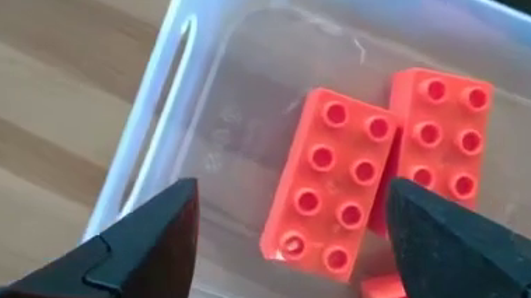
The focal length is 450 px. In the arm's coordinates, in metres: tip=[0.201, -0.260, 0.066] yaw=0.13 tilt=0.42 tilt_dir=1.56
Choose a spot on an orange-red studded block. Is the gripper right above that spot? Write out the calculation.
Orange-red studded block: at (327, 188)
Going straight down, the gripper lands at: (267, 174)
Error right in the image ≈ 0.019 m
Error up in the image ≈ -0.003 m
Image right, in the arm's axes = (cos(yaw), sin(yaw)) = (cos(0.13), sin(0.13)) = (0.992, 0.130)
Image up, in the arm's axes = (-sin(yaw), cos(yaw)) = (-0.130, 0.992)
Move = error right × image right + error up × image up = 0.019 × (0.992, 0.130) + (-0.003) × (-0.130, 0.992) = (0.019, -0.001) m
New position = tip + move = (0.201, -0.260) + (0.019, -0.001) = (0.220, -0.261) m
Distance to move = √(0.019² + (-0.001)²) = 0.019 m
Lined up (within 0.02 m)? 0.019 < 0.02, so yes
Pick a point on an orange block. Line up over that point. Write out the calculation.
Orange block: at (439, 102)
Going straight down, the gripper lands at: (267, 174)
Error right in the image ≈ 0.060 m
Error up in the image ≈ 0.028 m
Image right, in the arm's axes = (cos(yaw), sin(yaw)) = (cos(0.13), sin(0.13)) = (0.992, 0.130)
Image up, in the arm's axes = (-sin(yaw), cos(yaw)) = (-0.130, 0.992)
Move = error right × image right + error up × image up = 0.060 × (0.992, 0.130) + 0.028 × (-0.130, 0.992) = (0.056, 0.036) m
New position = tip + move = (0.201, -0.260) + (0.056, 0.036) = (0.257, -0.224) m
Distance to move = √(0.056² + 0.036²) = 0.067 m
Lined up before moving (within 0.02 m)? 0.067 ≥ 0.02, so no
